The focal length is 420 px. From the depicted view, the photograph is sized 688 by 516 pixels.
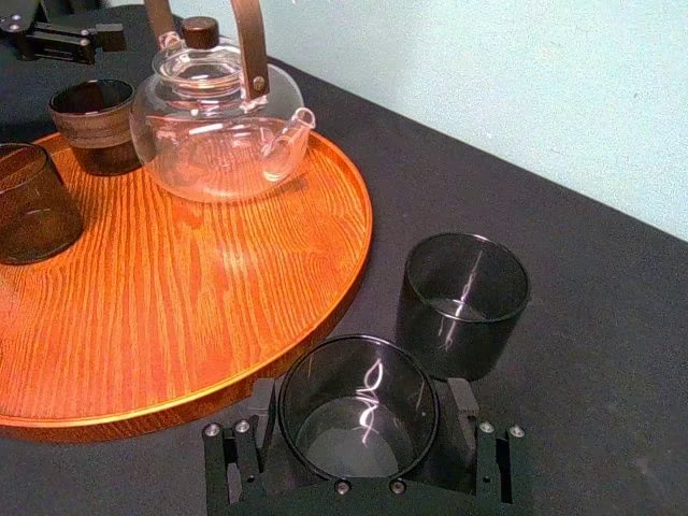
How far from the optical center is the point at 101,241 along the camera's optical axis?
318mm

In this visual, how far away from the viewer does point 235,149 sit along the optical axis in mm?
308

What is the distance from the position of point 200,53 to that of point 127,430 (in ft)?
0.847

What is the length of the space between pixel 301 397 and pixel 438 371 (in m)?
0.085

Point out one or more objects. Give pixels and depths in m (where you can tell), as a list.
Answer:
- dark smoked glass (359, 414)
- round wooden tray (215, 290): 0.287 m

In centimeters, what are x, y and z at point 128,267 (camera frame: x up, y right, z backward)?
(-0.2, -15.5, -30.0)

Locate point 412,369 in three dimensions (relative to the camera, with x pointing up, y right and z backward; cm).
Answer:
(-4.7, 2.9, -18.8)

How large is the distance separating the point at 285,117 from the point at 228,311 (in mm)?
149

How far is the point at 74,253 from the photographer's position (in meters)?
0.309

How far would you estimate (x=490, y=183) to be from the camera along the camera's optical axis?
38.5 cm

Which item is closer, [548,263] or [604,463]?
[604,463]

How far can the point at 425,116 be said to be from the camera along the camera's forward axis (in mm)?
464

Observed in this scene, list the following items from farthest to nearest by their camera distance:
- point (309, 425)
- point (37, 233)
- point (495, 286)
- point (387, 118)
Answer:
point (387, 118) → point (37, 233) → point (495, 286) → point (309, 425)

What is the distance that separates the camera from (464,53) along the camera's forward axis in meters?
0.395

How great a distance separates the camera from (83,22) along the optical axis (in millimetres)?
689

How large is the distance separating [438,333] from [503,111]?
0.274 m

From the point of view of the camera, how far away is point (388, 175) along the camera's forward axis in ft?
1.280

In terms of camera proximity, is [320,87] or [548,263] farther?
[320,87]
